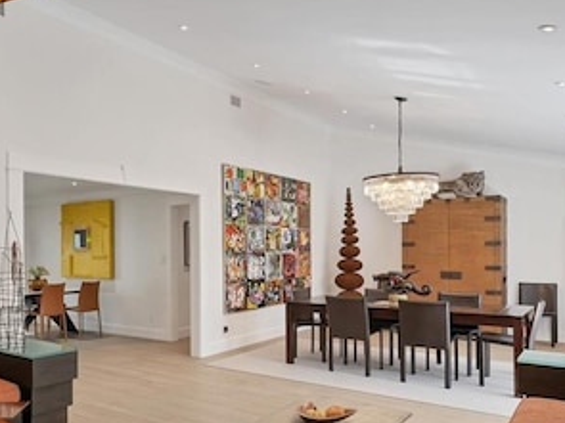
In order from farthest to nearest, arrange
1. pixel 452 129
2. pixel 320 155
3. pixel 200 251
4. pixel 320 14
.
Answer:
pixel 320 155 → pixel 452 129 → pixel 200 251 → pixel 320 14

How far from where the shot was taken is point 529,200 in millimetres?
8851

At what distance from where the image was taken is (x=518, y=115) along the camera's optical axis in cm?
641

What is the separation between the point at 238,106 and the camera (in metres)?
7.34

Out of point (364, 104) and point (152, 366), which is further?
point (364, 104)

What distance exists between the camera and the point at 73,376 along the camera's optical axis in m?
3.63

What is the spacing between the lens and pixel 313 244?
914 cm

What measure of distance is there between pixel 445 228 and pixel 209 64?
4.76m

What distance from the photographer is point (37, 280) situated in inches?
301

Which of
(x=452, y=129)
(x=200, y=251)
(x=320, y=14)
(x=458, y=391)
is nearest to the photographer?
(x=320, y=14)

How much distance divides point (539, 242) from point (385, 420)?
6400 millimetres

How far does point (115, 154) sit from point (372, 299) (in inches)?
153

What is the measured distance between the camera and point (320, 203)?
944 cm

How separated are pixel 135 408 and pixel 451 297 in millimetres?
4308

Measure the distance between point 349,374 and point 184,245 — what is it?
332 cm

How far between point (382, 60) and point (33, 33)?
3.16 meters

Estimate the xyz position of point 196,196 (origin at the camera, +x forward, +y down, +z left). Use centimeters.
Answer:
(652, -18, 111)

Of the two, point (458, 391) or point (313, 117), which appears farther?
point (313, 117)

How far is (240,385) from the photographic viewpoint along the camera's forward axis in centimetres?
524

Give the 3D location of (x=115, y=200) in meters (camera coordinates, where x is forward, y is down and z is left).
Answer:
(8.38, -0.18, 2.77)

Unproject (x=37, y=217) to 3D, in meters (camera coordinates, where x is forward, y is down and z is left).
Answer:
(9.46, 0.11, 4.68)

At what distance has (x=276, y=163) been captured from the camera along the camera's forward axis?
819 centimetres

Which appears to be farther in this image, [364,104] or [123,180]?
[364,104]
